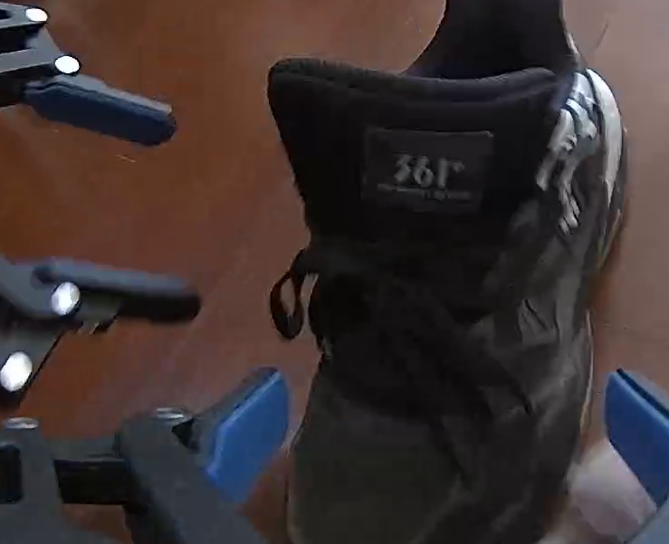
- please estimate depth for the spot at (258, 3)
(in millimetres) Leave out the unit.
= 549
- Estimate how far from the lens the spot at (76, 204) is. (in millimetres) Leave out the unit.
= 485
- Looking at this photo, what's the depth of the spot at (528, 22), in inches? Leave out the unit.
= 9.9
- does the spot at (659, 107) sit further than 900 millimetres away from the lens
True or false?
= false
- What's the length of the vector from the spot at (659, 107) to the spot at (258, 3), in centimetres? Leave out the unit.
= 34.9
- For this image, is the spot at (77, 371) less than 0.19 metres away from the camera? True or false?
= false
